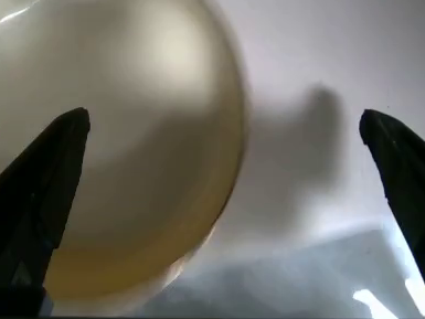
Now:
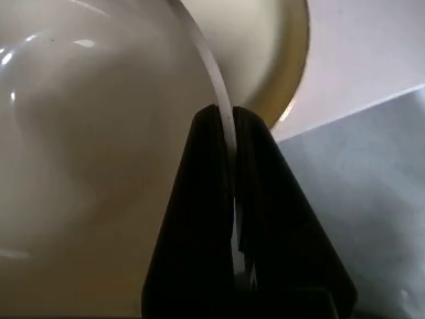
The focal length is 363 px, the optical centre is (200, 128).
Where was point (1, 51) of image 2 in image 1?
out of view
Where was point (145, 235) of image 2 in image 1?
out of view
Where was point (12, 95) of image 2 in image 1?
out of view
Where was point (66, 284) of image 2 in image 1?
out of view
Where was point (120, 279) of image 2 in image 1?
out of view
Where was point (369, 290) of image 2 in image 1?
out of view
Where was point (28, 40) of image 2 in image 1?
out of view
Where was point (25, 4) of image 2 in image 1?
out of view
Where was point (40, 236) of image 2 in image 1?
out of view
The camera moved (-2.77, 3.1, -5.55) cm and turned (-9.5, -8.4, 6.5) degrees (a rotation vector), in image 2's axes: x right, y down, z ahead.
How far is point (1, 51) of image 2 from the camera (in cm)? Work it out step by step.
In image 1: out of view, so can't triangulate
Depth ≈ 16.9 cm
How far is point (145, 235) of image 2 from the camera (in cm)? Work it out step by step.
In image 1: out of view, so can't triangulate
Depth ≈ 15.9 cm
